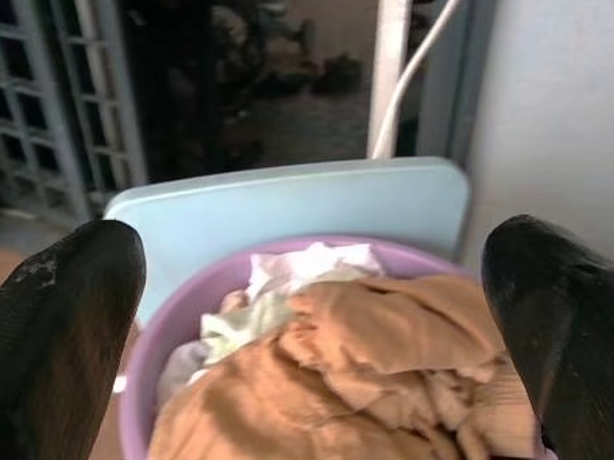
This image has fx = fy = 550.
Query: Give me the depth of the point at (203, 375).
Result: 371 millimetres.
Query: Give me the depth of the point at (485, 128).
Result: 880 millimetres.
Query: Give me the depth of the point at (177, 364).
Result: 449 millimetres.
